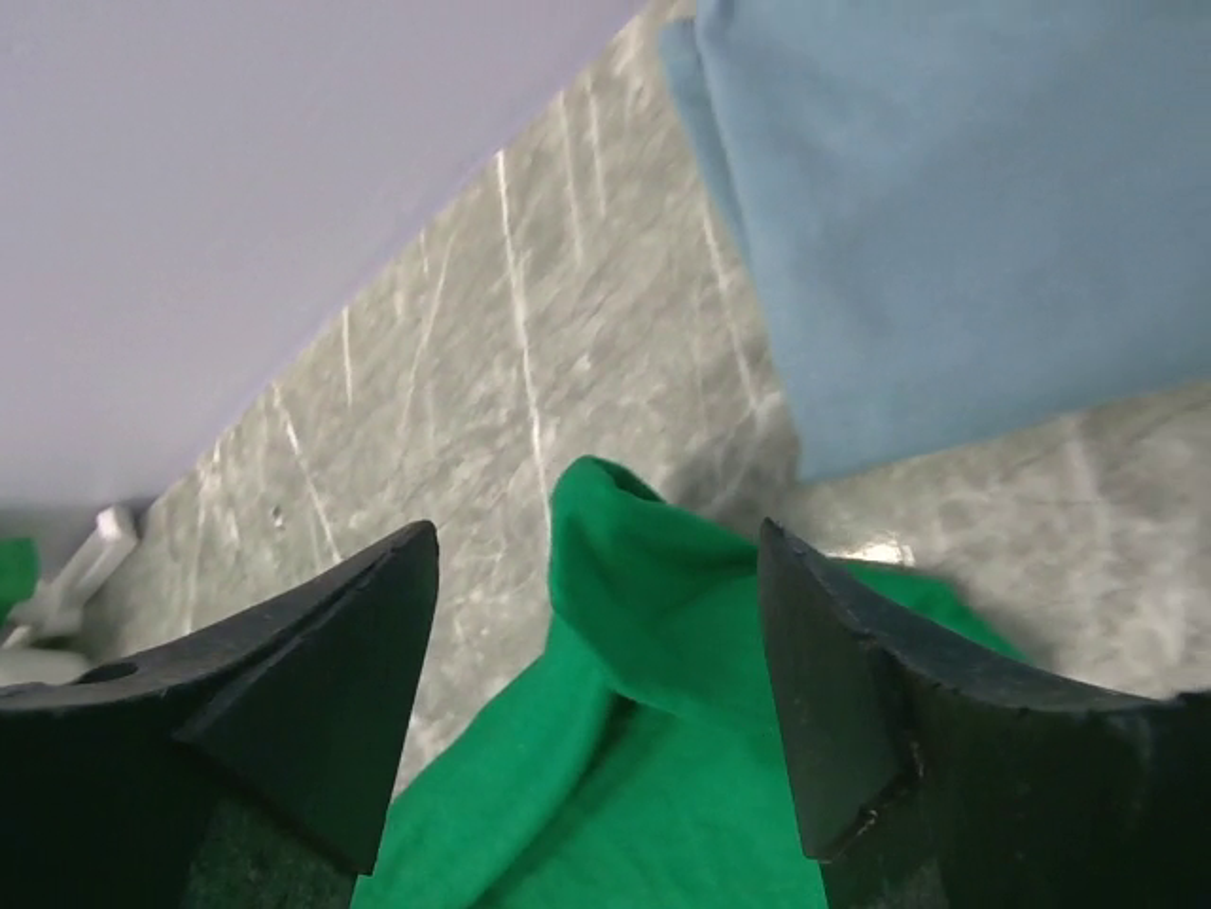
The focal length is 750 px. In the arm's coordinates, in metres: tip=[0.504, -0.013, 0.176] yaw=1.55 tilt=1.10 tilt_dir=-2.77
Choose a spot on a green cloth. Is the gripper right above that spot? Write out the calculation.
Green cloth: pixel (619, 777)
Where the gripper would land: (861, 533)
Error right in the picture ≈ -0.100 m
Error up in the picture ≈ -0.103 m
Picture right, in the arm's axes = (cos(yaw), sin(yaw)) = (cos(1.55), sin(1.55)) = (0.021, 1.000)
Picture up, in the arm's axes = (-sin(yaw), cos(yaw)) = (-1.000, 0.021)
Move = error right × picture right + error up × picture up = -0.100 × (0.021, 1.000) + (-0.103) × (-1.000, 0.021) = (0.101, -0.102) m
Goal = tip + move = (0.504, -0.013) + (0.101, -0.102) = (0.605, -0.115) m
Length of the move = √(0.101² + (-0.102)²) = 0.144 m
Lined up (within 0.02 m)? 0.144 ≥ 0.02, so no
